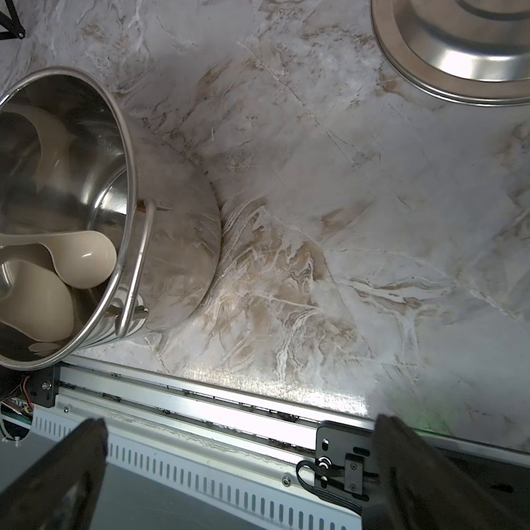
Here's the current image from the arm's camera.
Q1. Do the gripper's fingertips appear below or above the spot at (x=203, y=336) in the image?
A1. Below

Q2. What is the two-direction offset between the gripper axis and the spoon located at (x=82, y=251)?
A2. Left by 8.2 inches, down by 2.7 inches

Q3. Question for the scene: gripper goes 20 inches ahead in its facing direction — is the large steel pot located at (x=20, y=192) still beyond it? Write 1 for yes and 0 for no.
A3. 0

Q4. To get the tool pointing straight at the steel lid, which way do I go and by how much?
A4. Right by 8.7 inches, up by 5.1 inches

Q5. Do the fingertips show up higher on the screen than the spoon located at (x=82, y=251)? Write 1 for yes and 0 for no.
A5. 0

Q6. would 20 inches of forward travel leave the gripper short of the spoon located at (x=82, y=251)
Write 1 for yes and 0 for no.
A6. 0

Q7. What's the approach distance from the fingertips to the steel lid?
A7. Approx. 10.5 inches

